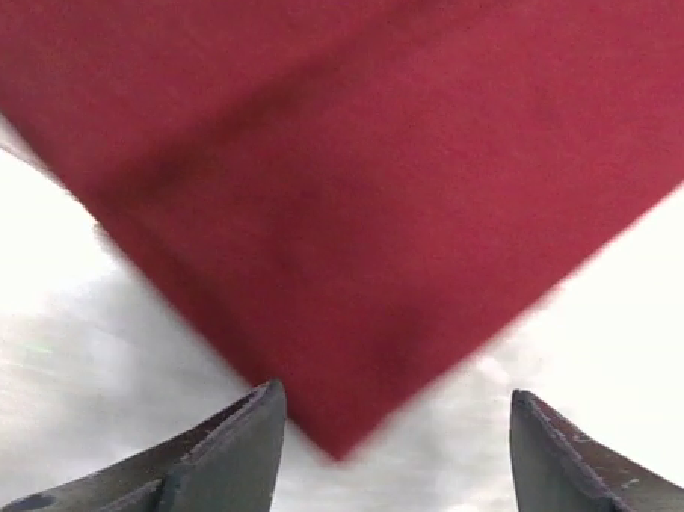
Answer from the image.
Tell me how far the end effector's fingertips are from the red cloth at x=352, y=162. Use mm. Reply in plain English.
From the fingertips, the distance to the red cloth comes to 85mm.

